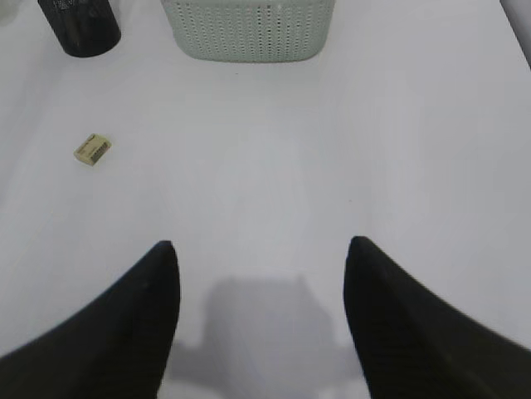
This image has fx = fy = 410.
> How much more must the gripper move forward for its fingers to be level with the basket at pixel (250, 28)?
around 0.408 m
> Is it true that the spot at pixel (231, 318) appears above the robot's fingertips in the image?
no
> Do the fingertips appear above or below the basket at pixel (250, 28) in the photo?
below
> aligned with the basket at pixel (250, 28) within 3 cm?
no
